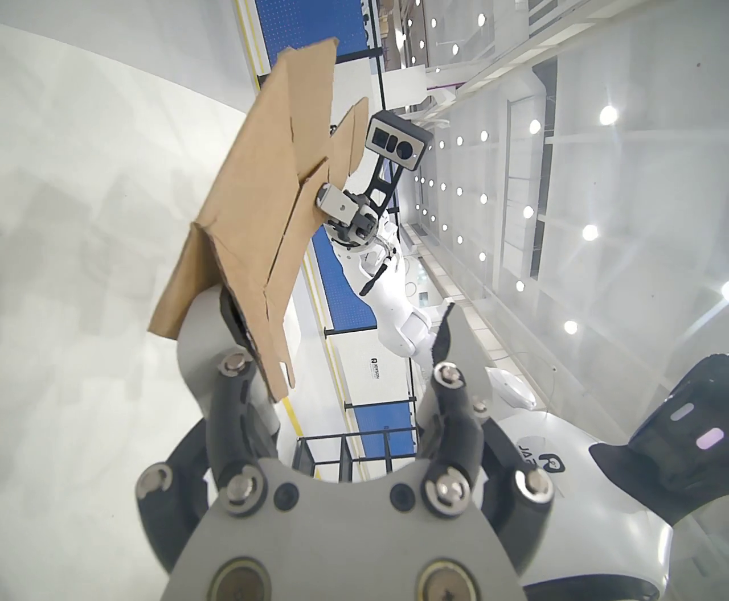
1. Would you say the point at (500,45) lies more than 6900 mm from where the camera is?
no
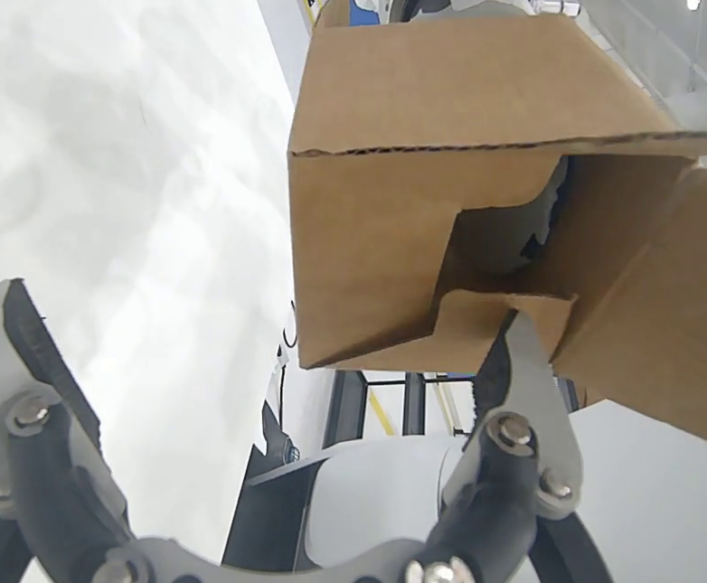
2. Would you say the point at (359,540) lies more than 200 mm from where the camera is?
yes
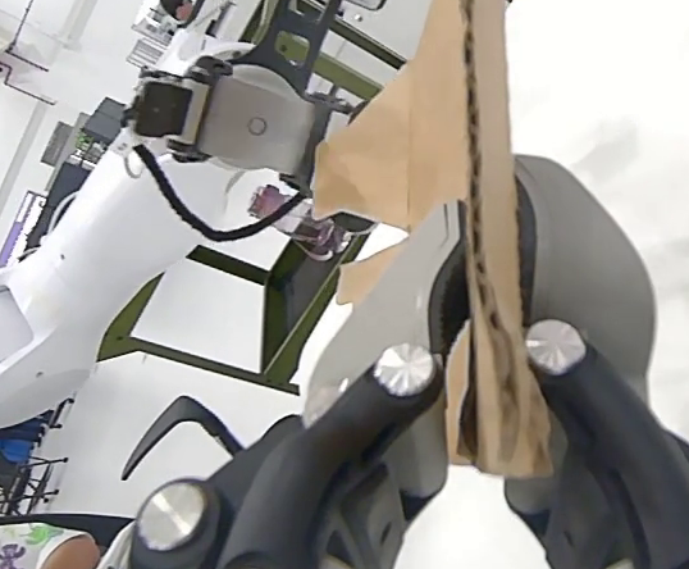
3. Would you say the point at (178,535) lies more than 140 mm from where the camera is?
no
